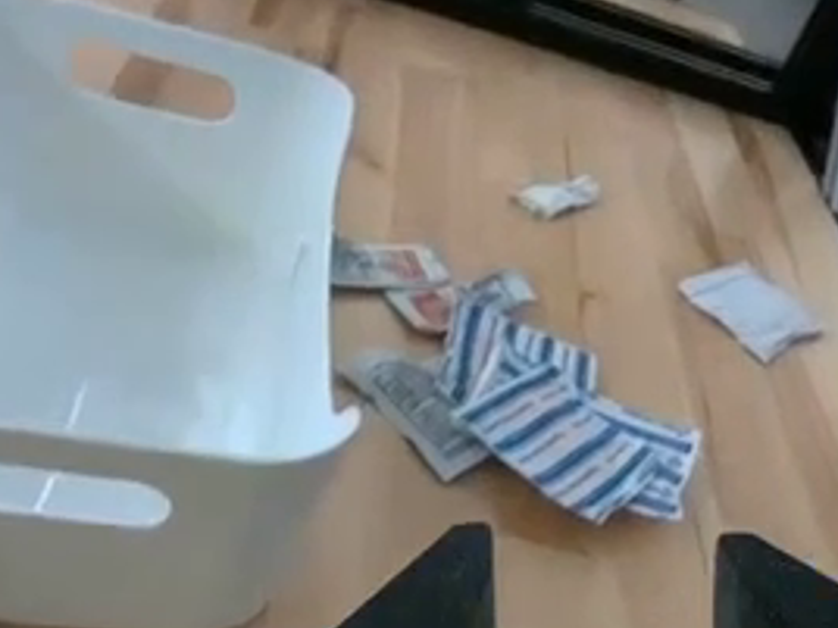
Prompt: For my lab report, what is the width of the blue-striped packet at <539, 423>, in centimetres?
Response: 6.6 centimetres

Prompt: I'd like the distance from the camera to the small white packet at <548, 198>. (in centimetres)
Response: Around 51.1 centimetres.

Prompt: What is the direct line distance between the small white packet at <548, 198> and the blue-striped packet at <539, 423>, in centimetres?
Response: Close to 18.0 centimetres.

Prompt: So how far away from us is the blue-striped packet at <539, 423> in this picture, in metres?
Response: Somewhere near 0.369 metres.

